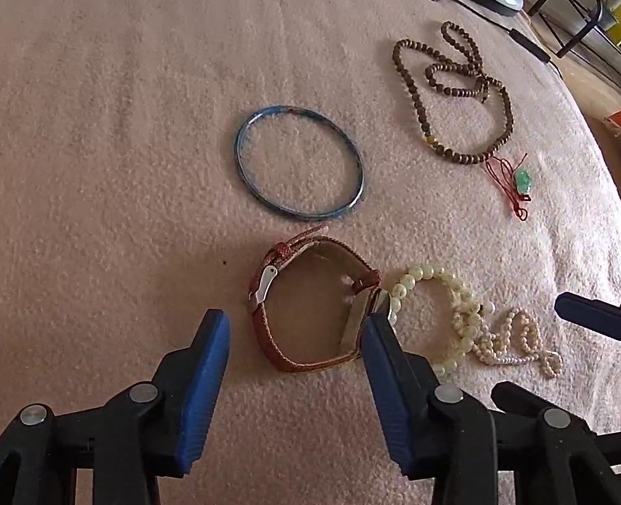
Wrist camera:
Could you figure out which of the spot at x=257, y=59 and the red-strapped watch at x=268, y=341 is farther away?
Answer: the spot at x=257, y=59
depth of the pink blanket at x=94, y=96
Use centimeters. Round it. Write numbers in words.
Answer: sixteen centimetres
How far apart are the pink blanket at x=94, y=96 and the spot at x=136, y=184 in real space, point to point in centimeters? Round it. Write numbers in words.
Answer: six centimetres
I'm trying to tell which is farther from the camera, the spot at x=372, y=87 or the spot at x=190, y=107.
Answer: the spot at x=372, y=87
